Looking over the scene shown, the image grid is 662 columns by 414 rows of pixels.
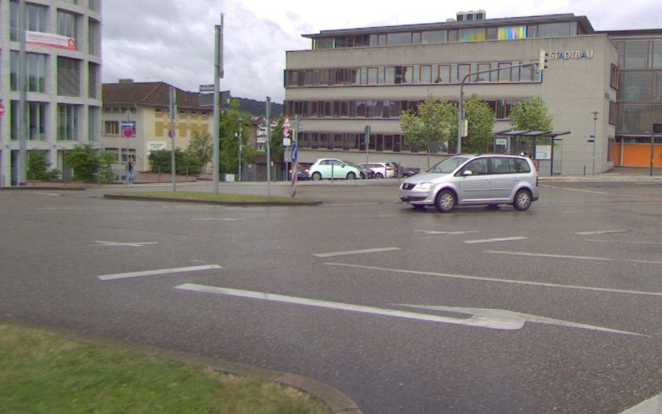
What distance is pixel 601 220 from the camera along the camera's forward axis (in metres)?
13.3

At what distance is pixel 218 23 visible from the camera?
58.7ft

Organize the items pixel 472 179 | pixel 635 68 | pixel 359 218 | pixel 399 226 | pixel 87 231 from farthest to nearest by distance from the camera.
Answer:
1. pixel 635 68
2. pixel 472 179
3. pixel 359 218
4. pixel 399 226
5. pixel 87 231

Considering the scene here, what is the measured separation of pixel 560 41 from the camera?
4720 centimetres

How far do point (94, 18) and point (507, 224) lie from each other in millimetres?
51161

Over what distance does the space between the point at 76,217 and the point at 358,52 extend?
4847 cm

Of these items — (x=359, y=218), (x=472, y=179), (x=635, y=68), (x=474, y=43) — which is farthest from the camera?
(x=635, y=68)

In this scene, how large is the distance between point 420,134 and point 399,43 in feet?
67.1

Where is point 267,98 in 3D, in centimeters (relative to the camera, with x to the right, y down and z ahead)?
(-187, -317, 1782)

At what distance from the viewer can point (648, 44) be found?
55.4 m

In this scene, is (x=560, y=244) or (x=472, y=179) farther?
(x=472, y=179)

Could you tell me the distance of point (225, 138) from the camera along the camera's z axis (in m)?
69.4

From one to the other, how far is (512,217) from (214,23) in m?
11.1

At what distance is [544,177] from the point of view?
56.1 ft

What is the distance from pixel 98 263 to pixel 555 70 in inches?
1854

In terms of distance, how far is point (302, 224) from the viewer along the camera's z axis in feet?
39.5

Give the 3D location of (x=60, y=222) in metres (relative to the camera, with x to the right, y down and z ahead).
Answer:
(-5.10, 0.27, 11.99)

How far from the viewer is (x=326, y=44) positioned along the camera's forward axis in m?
60.3

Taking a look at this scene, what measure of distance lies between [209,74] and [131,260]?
471 inches

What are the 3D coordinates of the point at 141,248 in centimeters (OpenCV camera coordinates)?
(-270, 56, 897)

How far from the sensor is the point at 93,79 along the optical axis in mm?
54598

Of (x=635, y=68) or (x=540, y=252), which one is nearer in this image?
(x=540, y=252)

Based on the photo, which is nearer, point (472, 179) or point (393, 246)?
point (393, 246)
